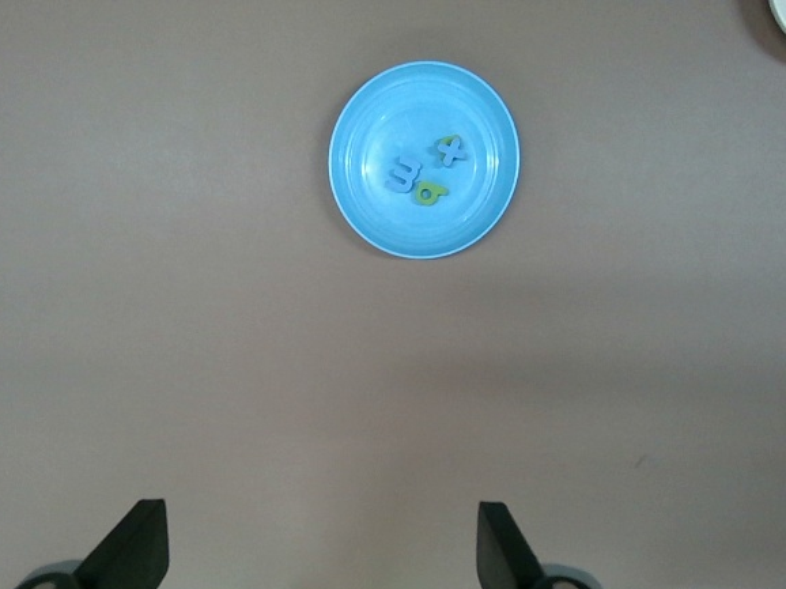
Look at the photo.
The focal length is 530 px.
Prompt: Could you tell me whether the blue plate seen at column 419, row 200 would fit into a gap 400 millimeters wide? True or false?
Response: true

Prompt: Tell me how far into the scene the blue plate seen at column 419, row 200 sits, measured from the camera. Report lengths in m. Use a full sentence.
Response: The distance from the camera to the blue plate seen at column 419, row 200 is 0.577 meters.

